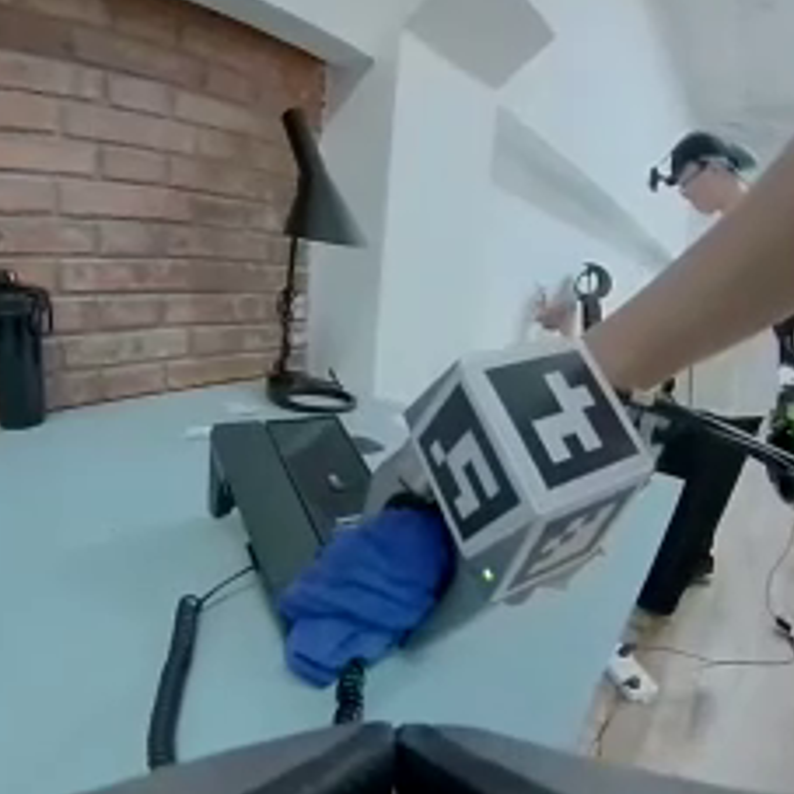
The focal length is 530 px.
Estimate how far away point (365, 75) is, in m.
0.931
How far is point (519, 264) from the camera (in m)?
1.772
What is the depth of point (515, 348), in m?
0.201
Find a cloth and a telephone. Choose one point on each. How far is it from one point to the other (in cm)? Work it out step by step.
Cloth: pixel (369, 589), depth ≈ 27.2 cm
Telephone: pixel (288, 477), depth ≈ 40.3 cm
Gap across the image ≈ 8.7 cm
Depth gap = 40.3 - 27.2 = 13.1 cm
Straight-line distance = √(gap across the image² + depth gap²) = √(8.7² + 13.1²) = 15.7 cm
